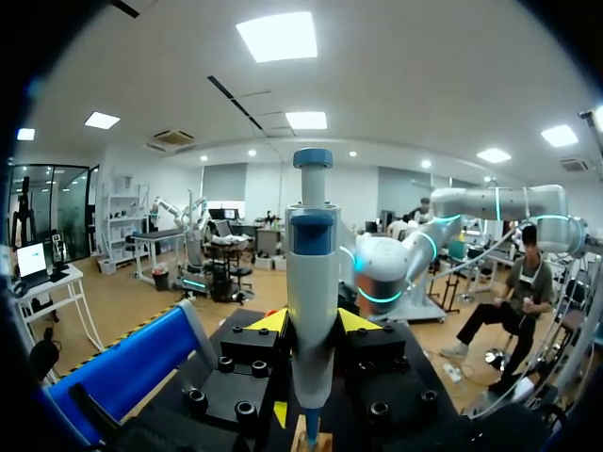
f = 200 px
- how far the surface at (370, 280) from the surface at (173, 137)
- 13.8 feet
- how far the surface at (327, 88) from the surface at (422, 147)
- 8.3 feet
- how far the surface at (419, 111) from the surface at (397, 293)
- 9.0 feet
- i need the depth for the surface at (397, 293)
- 1.2 feet
